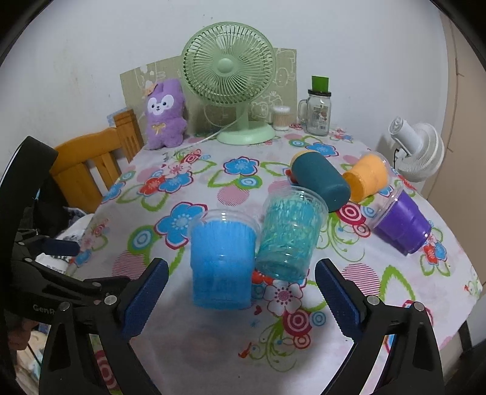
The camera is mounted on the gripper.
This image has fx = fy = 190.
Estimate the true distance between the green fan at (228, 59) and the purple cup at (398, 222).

41 centimeters

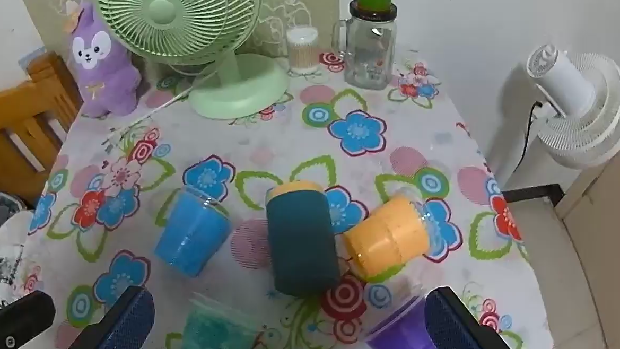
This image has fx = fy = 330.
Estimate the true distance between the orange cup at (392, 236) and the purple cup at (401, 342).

10 centimeters

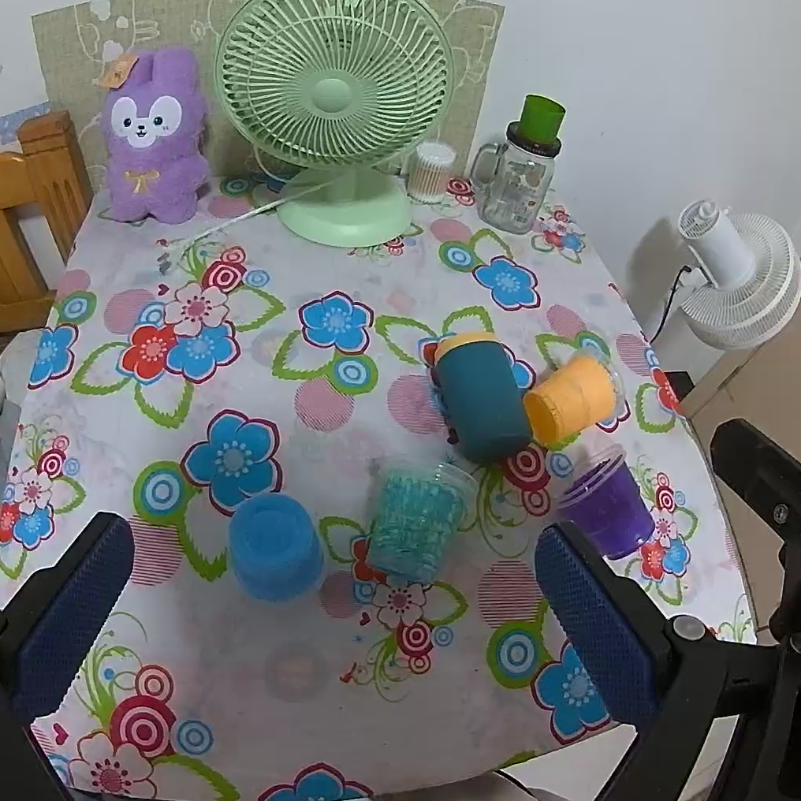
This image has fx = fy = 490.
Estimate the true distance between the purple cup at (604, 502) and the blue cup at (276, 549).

25 centimeters

